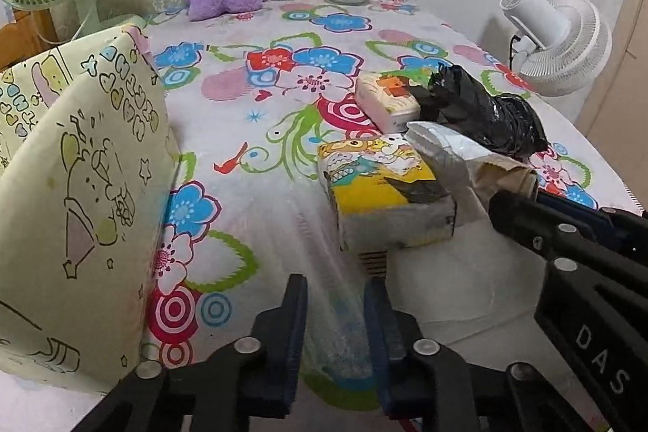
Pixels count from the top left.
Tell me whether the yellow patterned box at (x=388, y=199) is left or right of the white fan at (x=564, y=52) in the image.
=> left
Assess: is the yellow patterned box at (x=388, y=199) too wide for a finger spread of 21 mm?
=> yes
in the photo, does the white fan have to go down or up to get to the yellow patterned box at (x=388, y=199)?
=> down
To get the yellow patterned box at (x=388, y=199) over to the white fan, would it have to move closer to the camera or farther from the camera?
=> farther
